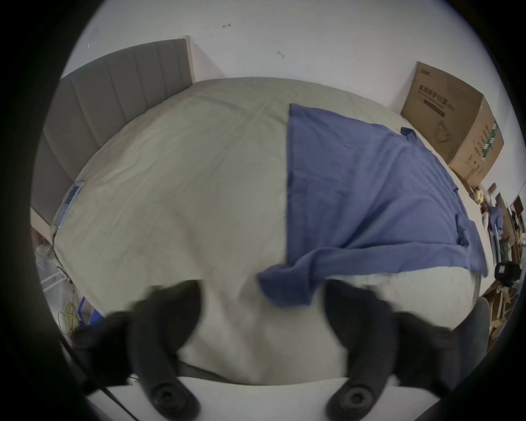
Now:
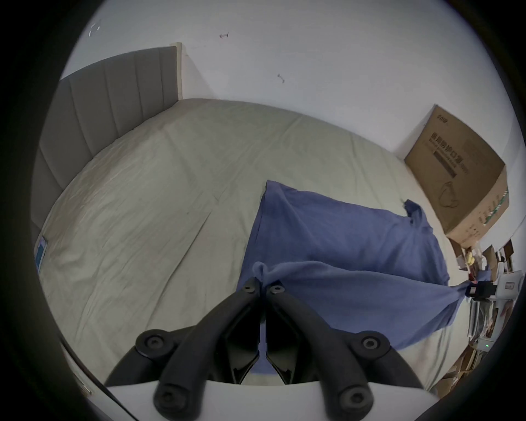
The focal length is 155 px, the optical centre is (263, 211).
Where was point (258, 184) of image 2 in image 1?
[284, 107]
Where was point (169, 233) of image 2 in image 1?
[227, 127]
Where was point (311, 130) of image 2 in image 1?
[313, 88]
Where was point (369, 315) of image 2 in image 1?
[390, 168]
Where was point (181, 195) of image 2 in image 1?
[229, 113]
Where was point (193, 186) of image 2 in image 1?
[237, 110]
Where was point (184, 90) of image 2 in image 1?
[196, 74]
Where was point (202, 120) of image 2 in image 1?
[224, 87]
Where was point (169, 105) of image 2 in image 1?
[186, 87]
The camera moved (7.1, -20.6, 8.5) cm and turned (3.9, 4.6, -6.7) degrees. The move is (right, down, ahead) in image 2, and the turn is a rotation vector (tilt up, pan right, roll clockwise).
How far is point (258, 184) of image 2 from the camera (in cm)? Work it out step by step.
In image 1: (284, 107)
Lens distortion: too large to triangulate
Depth ~ 31.5 cm
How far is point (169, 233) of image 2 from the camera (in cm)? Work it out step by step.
In image 1: (227, 127)
Lens distortion: too large to triangulate
Depth ~ 21.9 cm
